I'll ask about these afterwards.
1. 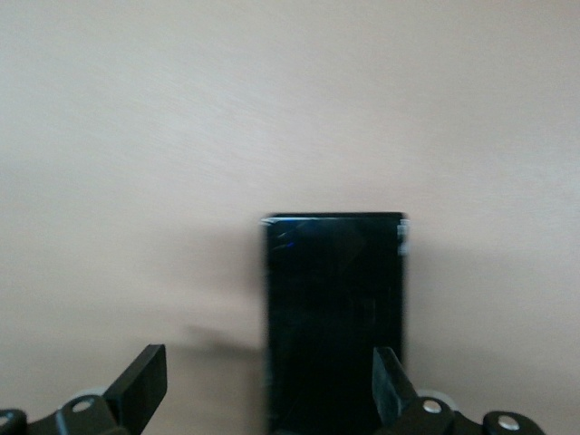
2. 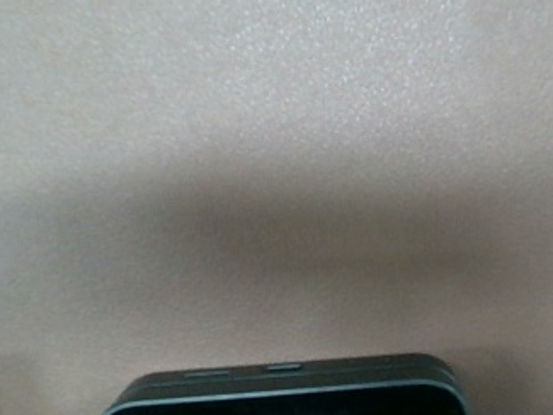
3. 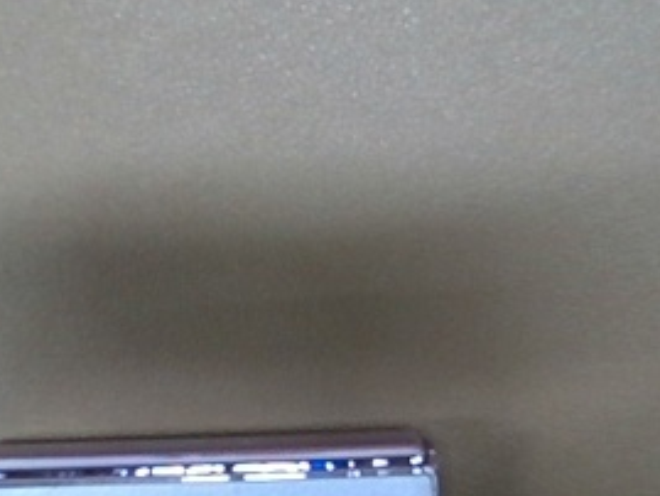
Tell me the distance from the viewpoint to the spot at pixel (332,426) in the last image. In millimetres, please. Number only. 146
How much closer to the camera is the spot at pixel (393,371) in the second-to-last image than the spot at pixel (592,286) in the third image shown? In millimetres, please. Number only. 20
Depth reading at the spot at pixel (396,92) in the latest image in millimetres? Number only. 138
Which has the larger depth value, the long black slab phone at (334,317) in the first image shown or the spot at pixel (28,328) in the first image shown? spot at pixel (28,328) in the first image shown
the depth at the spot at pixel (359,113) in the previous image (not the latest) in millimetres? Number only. 126
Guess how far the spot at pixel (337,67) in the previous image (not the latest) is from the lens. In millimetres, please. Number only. 126
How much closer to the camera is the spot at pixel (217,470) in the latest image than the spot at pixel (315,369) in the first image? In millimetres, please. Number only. 24
